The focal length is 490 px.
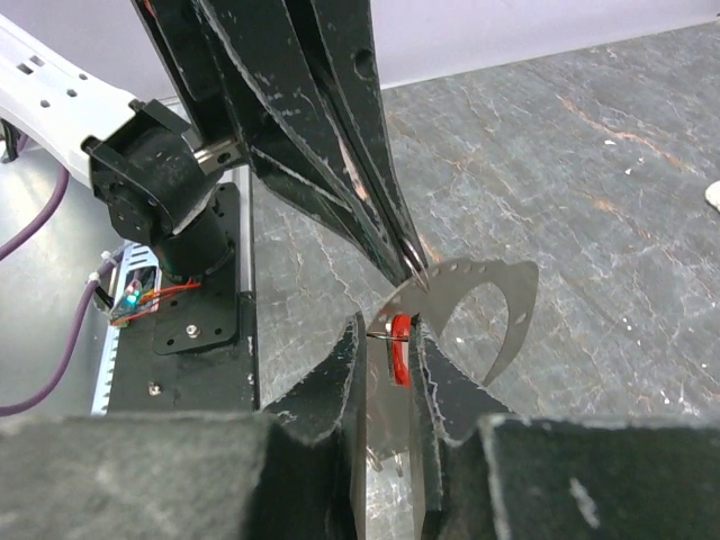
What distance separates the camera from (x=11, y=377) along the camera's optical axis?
0.421 m

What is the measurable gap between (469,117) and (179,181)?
340mm

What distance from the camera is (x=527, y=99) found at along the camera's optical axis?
0.558 meters

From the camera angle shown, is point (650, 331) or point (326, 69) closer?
point (326, 69)

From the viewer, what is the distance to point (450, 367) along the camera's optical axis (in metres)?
0.100

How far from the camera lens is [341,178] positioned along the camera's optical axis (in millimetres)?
163

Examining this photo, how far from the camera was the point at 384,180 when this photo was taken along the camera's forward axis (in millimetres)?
169

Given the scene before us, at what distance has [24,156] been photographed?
629 mm

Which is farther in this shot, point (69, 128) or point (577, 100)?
point (577, 100)

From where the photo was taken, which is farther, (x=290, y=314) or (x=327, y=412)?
(x=290, y=314)

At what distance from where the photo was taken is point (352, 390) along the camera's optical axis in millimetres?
90

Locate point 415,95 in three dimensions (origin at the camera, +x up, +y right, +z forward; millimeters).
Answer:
(215, 70, 595)

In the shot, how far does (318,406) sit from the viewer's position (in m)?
0.081

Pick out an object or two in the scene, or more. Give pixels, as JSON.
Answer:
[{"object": "red key", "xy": [401, 338]}]

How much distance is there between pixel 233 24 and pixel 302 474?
0.128 m

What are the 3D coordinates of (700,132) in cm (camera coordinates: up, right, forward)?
(14.5, 35.7, 48.1)

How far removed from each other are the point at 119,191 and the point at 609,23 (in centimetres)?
68.4

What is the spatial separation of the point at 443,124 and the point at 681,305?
312 mm
